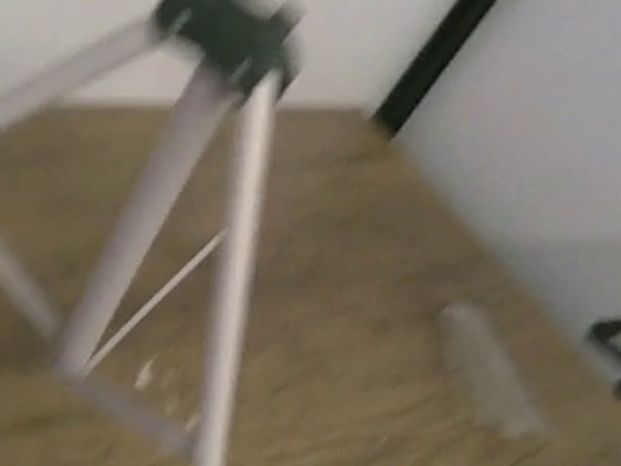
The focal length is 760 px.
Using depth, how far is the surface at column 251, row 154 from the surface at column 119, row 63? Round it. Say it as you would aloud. three inches
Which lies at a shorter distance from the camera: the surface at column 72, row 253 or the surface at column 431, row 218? the surface at column 72, row 253
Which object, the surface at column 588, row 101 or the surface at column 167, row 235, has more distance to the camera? the surface at column 588, row 101
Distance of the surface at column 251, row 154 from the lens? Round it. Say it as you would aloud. twelve inches
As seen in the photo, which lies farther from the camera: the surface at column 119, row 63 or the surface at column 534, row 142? the surface at column 534, row 142
